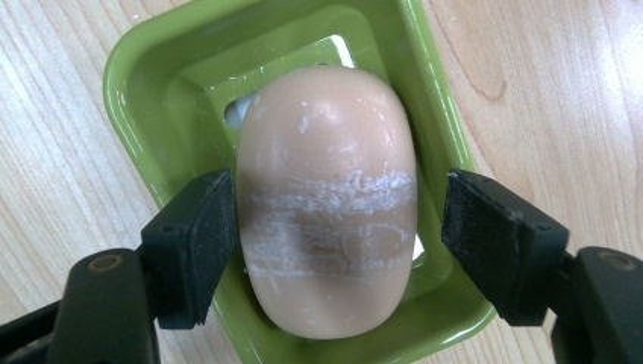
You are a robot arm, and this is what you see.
Does the width of the soap bar at (x=326, y=185) exceed 3.5 in? (yes/no)
no
Quick question, how long is the soap bar at (x=326, y=185)? Give it in inches.
Tip to tip, the soap bar at (x=326, y=185) measures about 3.2 in.
